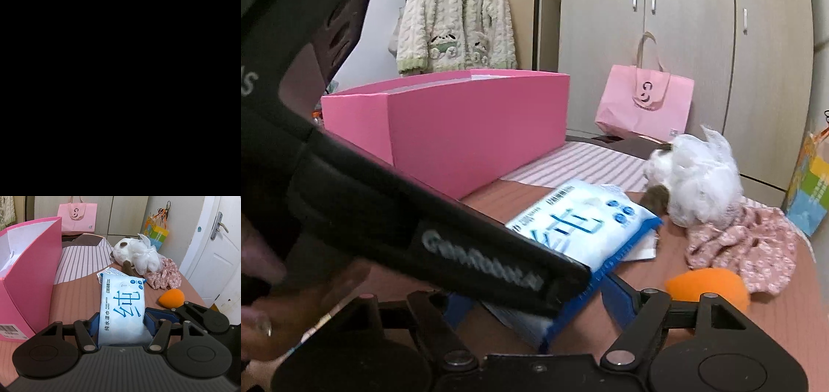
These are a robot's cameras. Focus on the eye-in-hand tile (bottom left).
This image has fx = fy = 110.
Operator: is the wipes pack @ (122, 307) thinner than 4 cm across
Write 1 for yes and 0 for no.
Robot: 0
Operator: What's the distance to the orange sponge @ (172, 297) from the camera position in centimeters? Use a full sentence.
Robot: Relative to the camera, the orange sponge @ (172, 297) sits at a depth of 19.5 cm.
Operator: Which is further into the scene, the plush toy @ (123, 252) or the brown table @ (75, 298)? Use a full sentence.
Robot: Of the plush toy @ (123, 252) and the brown table @ (75, 298), the more distant from the viewpoint is the plush toy.
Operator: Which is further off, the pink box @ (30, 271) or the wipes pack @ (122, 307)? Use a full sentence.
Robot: Measured from the camera, the farther of the pink box @ (30, 271) and the wipes pack @ (122, 307) is the wipes pack.
